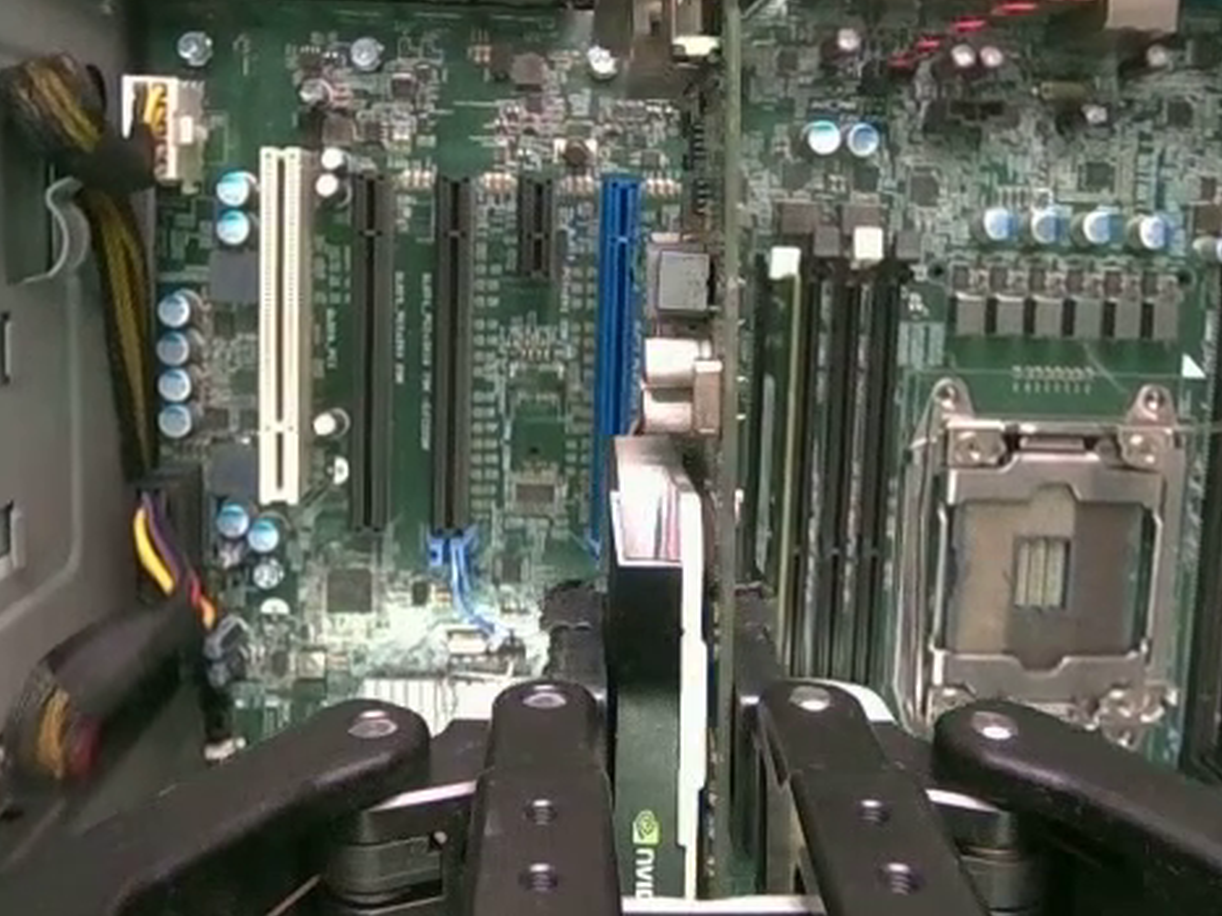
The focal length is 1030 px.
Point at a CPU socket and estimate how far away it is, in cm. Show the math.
Pixel: (1037, 543)
Endpoints: (899, 554), (1176, 566)
Size in pixels = sqrt((1176 - 899)**2 + (566 - 554)**2) = 277 px
Actual size ~ 7.6 cm
Distance = focal length * actual size / size in pixels = 1030 * 7.6 / 277 = 28.3 cm
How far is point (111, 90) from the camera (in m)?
0.242
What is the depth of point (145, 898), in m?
0.076
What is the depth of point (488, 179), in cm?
25.6
